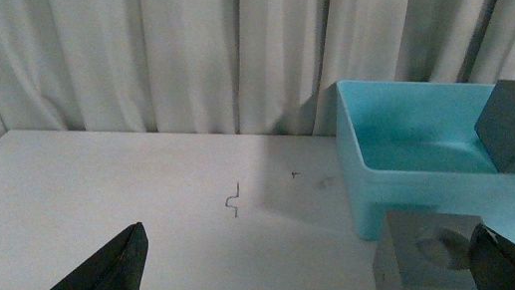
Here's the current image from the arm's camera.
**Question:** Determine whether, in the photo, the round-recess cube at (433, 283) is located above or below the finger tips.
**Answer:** Below.

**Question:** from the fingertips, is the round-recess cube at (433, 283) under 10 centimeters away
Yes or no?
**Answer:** No.

